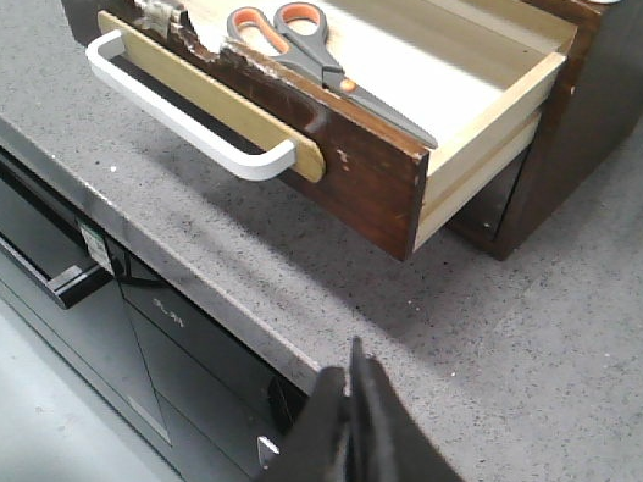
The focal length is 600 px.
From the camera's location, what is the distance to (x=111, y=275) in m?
0.68

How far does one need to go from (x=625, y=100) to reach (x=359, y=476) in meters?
0.48

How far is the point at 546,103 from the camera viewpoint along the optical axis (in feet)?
1.22

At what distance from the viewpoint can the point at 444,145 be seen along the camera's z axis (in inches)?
11.94

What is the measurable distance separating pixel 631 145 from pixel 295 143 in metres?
0.41

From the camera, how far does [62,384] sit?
1.35 meters

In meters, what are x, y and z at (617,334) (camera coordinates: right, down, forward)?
(0.217, 0.069, 0.435)

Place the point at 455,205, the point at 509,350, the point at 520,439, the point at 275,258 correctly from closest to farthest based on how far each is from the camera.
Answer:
the point at 455,205 → the point at 520,439 → the point at 509,350 → the point at 275,258

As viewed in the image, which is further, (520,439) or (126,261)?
(126,261)

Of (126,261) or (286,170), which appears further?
(126,261)

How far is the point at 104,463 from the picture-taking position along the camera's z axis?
1.24 meters

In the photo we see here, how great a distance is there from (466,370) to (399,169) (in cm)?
18.5

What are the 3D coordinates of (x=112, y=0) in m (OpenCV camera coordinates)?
(-0.131, -0.152, 0.389)

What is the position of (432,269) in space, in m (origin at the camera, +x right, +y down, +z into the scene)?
(0.088, 0.022, 0.470)

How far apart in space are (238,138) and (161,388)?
57.5cm

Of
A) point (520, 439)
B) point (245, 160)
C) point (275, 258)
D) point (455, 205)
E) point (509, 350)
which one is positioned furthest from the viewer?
point (275, 258)

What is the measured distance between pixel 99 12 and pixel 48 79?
245mm

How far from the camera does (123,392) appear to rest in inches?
42.78

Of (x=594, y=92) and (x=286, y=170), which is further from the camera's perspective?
(x=594, y=92)

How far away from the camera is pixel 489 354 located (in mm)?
420

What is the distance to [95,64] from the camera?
0.38m

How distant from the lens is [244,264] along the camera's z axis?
0.47 meters

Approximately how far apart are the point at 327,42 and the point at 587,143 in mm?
217
